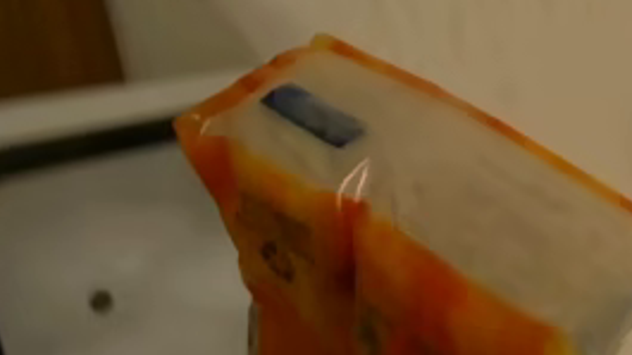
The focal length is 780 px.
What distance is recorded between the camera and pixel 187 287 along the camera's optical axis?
0.176 meters

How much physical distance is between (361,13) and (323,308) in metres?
0.163

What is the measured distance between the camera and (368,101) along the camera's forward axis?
8.3 cm

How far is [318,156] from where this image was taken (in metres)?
0.078

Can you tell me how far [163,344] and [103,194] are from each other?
3.3 centimetres

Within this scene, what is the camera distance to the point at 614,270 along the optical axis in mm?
66

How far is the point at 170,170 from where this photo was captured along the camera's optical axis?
6.96 inches

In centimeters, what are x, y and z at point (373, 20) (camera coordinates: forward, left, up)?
(23.3, -1.8, 4.8)

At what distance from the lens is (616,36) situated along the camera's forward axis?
195mm

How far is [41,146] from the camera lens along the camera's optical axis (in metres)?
0.160

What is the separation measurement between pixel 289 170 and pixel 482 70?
0.151m

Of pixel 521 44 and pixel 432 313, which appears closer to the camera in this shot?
pixel 432 313

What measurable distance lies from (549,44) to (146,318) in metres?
0.123

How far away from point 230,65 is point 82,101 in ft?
0.322

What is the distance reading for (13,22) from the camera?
24.8cm

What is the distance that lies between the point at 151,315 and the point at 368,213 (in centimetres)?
10.8

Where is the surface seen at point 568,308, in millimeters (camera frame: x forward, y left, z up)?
(63, -21, -11)

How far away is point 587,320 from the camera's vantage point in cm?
6.3

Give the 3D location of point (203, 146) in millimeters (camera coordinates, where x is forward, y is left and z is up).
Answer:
(83, 11, 3)
